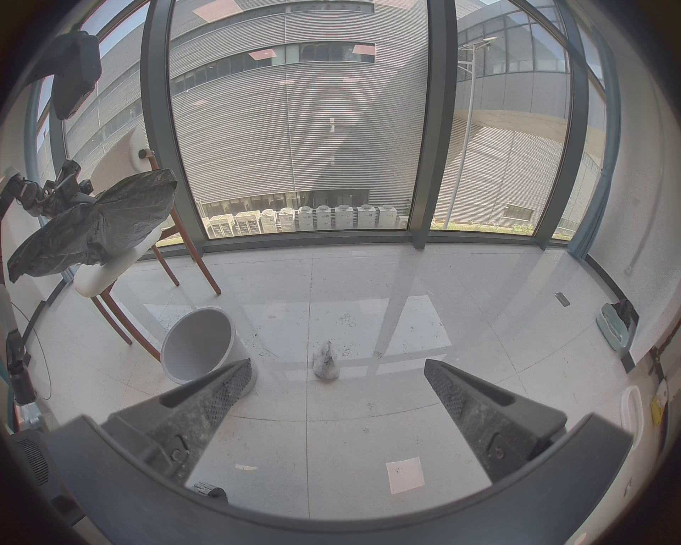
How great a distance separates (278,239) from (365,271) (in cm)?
57.2

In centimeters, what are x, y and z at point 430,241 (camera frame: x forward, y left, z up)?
(115.3, -61.4, 22.4)

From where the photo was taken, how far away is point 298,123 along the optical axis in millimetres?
762

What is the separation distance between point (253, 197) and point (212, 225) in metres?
0.376

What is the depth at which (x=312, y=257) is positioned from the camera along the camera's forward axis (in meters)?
1.039

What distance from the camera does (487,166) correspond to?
90.8 cm

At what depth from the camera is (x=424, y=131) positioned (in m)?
0.792

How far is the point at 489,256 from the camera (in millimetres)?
1049

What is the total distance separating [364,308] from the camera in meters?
0.763

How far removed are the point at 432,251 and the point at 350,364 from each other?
868mm

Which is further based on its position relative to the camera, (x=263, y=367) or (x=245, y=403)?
(x=263, y=367)

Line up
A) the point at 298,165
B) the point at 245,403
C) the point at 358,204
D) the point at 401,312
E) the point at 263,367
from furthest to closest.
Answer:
the point at 358,204, the point at 298,165, the point at 401,312, the point at 263,367, the point at 245,403

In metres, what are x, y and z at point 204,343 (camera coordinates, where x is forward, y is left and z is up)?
(0.490, 0.443, -0.226)

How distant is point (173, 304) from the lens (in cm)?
74.7

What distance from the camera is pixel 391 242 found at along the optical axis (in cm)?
115.6

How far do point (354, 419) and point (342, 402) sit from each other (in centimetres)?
6.4

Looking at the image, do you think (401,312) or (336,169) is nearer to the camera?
(401,312)

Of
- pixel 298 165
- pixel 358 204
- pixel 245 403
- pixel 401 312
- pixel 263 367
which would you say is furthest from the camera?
pixel 358 204

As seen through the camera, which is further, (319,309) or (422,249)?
(422,249)

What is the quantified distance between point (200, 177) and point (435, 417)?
159.1 cm

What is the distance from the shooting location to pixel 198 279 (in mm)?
895

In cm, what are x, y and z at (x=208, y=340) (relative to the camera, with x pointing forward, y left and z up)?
(49.8, 42.8, -21.4)

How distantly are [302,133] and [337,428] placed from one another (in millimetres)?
1245
